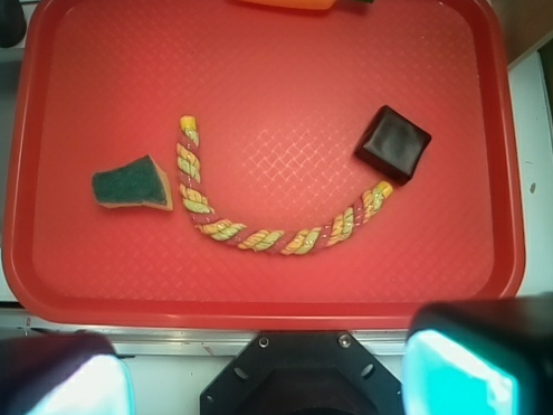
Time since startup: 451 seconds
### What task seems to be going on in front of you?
It looks like I'm positioned over a tray to handle the objects on it.

### At what distance from the camera does the surface at x=330, y=145 appear (meters)? Roughly is fine.
0.30 m

### How much distance lies between the green sponge at x=131, y=182 and the surface at x=384, y=154, point to point (meters)? Roughly is fine.
0.19 m

### What is the distance between the camera and the green sponge at x=131, y=182 (meters)? Roughly is fine.
0.26 m

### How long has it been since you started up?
It has been 451 seconds since I started up.

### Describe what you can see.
A red tray holds a twisted rope-like piece bent into a curve, a green and orange sponge, a dark brown block, and part of an orange object at the top edge, with gripper parts visible along the bottom.

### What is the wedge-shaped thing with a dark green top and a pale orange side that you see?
A piece of sponge

